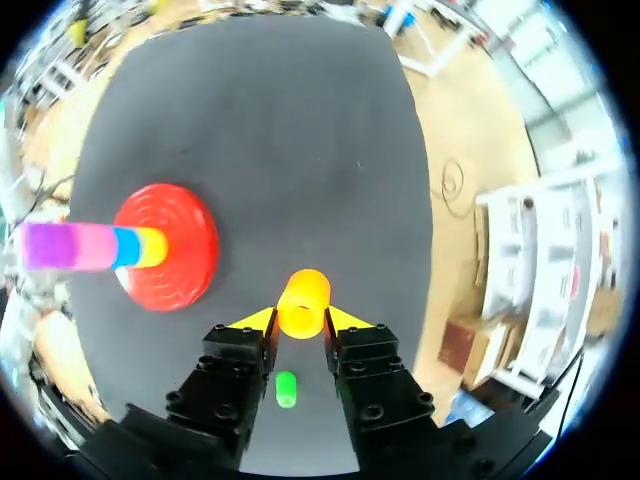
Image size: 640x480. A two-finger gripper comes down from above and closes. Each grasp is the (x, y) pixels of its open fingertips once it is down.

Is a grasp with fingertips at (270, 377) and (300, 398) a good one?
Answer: Yes

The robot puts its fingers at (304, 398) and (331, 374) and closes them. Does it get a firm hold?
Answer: No

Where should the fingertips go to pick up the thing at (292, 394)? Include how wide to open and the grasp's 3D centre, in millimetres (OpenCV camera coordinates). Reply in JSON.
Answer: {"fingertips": [[268, 386], [303, 387]], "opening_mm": 47, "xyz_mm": [-29, 206, 228]}

